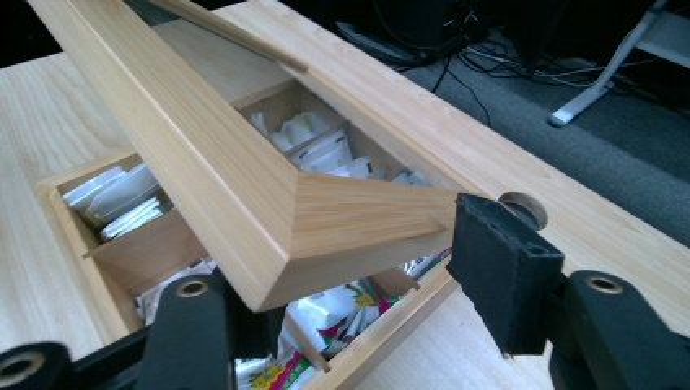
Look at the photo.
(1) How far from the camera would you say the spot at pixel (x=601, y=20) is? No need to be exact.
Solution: 65 inches
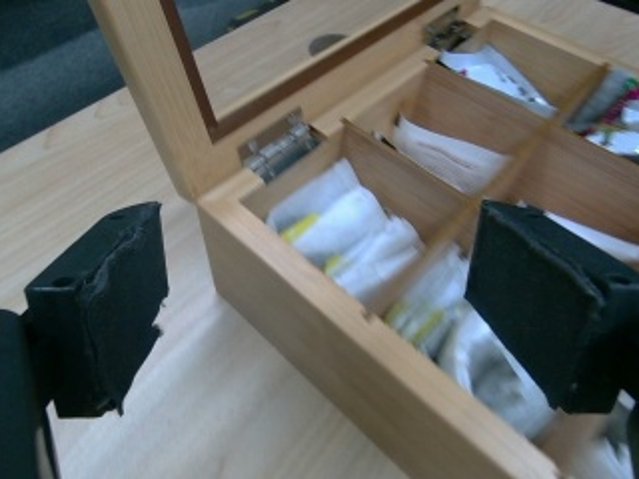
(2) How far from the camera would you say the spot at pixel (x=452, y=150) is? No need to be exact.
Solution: 9 inches
